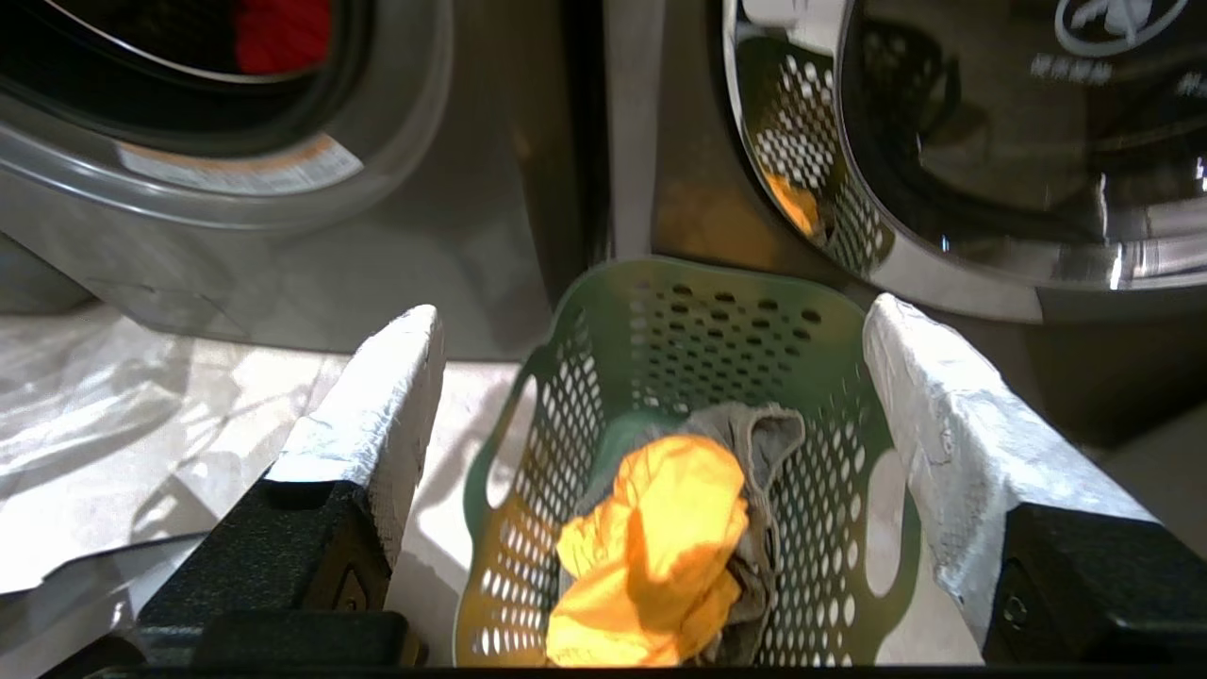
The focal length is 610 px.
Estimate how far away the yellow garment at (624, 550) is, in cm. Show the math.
Physical size ≈ 17.8 cm
Endpoints: (557, 543), (726, 561)
Size in pixels = √((726 - 557)² + (561 - 543)²) = 170 px
Distance from the camera = focal length × physical size / size in pixels = 610 × 17.8 / 170 = 63.9 cm
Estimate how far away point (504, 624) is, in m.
0.513
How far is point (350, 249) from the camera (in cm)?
68.0
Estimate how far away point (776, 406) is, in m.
0.718
